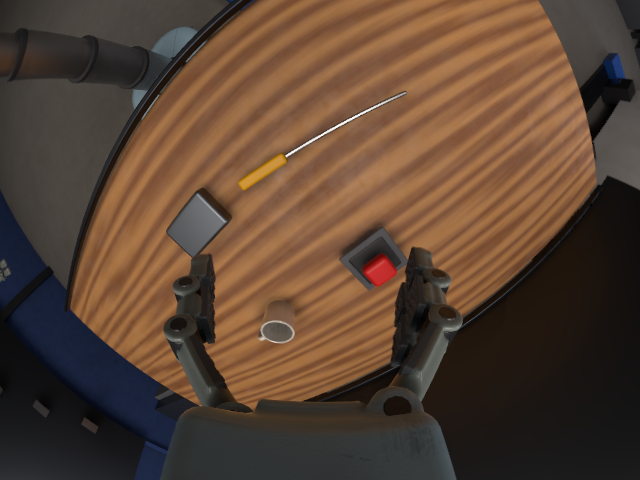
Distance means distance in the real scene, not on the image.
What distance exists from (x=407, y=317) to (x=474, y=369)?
641 millimetres

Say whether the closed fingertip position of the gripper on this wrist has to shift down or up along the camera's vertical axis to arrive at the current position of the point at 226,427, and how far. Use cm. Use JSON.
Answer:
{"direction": "down", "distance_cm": 2.1}

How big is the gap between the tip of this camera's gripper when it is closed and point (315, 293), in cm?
42.1

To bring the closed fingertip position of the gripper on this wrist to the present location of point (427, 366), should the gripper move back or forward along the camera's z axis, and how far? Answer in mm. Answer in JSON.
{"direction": "back", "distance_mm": 80}

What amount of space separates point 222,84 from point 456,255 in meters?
0.622

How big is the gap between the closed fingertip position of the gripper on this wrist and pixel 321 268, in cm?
38.0

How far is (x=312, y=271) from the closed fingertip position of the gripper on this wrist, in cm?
38.3

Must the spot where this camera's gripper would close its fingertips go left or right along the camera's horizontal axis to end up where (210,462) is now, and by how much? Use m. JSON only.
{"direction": "left", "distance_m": 0.016}

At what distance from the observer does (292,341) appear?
2.054ft

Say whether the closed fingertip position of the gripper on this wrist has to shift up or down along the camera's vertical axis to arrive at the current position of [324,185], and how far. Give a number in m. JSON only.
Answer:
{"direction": "up", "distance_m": 0.121}

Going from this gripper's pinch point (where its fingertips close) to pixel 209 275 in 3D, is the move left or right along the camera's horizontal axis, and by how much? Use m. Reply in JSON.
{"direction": "left", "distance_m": 0.052}

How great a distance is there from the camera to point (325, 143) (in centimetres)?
40.7

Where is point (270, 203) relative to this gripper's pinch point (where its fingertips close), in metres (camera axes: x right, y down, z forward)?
(-0.088, -0.090, 0.308)

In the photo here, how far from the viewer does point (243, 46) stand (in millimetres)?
317

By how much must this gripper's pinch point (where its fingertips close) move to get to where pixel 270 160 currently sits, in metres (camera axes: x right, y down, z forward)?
(-0.079, -0.157, 0.253)

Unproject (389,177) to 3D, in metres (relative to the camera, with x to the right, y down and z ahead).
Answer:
(0.132, -0.119, 0.438)

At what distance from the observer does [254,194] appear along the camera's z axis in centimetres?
44.3

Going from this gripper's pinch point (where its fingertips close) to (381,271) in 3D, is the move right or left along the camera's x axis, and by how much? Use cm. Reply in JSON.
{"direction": "right", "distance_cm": 12.2}

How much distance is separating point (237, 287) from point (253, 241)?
0.434 feet

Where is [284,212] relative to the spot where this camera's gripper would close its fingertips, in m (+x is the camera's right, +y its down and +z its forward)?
(-0.062, -0.073, 0.318)
